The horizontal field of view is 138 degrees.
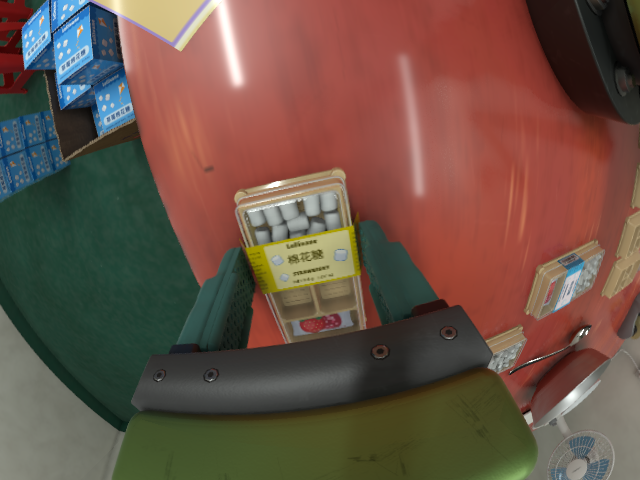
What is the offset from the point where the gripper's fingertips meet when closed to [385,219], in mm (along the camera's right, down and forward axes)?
(49, -21, 6)

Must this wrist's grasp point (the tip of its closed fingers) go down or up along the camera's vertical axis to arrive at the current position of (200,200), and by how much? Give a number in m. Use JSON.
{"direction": "up", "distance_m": 0.032}

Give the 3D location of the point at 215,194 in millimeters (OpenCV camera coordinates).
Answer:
(-60, -26, 144)

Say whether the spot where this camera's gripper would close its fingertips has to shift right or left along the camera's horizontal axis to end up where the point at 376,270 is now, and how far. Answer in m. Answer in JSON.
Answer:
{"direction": "right", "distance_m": 0.032}

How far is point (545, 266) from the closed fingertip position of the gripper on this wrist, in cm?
23.0

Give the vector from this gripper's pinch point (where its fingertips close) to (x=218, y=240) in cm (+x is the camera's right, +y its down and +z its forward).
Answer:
(-5.4, -0.8, 0.4)

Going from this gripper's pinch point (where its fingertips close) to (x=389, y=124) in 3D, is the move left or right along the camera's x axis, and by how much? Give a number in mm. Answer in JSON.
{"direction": "right", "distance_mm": 47}

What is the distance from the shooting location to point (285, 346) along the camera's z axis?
0.065m

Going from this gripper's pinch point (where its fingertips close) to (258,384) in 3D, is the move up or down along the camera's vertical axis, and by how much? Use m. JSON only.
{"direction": "down", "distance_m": 0.025}

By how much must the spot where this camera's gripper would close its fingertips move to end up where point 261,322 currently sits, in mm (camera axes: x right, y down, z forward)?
(-35, 54, 38)

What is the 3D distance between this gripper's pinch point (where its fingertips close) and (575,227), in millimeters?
266

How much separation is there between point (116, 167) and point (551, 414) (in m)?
1.527

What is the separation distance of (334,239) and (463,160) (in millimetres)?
96

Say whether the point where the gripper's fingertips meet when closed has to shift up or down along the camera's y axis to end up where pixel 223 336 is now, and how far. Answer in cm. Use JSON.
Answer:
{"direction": "down", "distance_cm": 3.0}

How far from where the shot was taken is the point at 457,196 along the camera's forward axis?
0.155m

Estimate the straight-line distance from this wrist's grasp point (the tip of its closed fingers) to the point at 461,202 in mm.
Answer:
108

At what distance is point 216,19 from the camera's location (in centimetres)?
9.8

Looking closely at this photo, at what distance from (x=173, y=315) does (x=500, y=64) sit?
1.414 m

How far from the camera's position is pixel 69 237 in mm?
900

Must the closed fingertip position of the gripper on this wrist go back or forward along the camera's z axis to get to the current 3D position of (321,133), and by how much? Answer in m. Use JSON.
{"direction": "back", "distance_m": 0.020}
